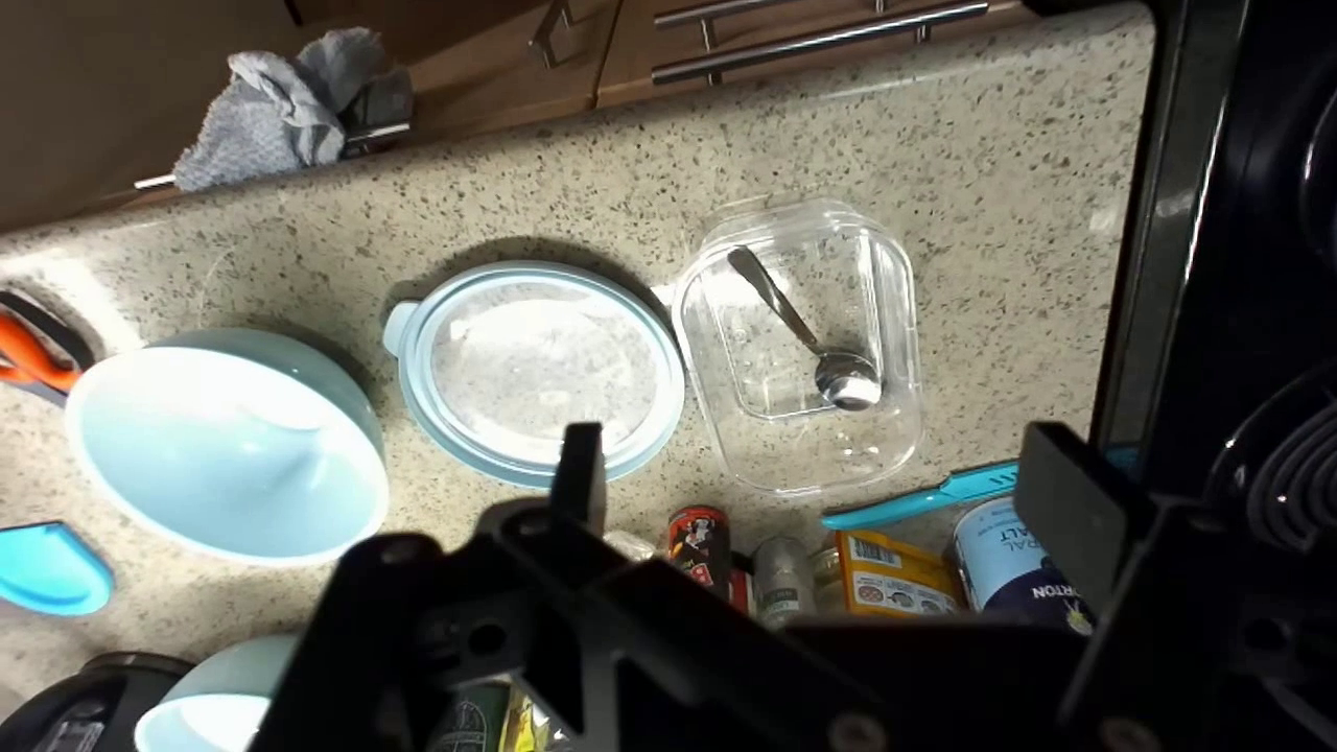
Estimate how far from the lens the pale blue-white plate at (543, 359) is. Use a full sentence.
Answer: In this image, the depth of the pale blue-white plate at (543, 359) is roughly 50.3 cm.
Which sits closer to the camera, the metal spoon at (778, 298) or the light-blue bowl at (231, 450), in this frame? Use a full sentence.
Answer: In the comparison between the metal spoon at (778, 298) and the light-blue bowl at (231, 450), the closer to the camera is the metal spoon.
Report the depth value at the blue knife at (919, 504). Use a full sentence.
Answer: The camera sees the blue knife at (919, 504) at a depth of 58.4 cm.
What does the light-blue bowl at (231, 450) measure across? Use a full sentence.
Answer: For the light-blue bowl at (231, 450), the width is 17.0 cm.
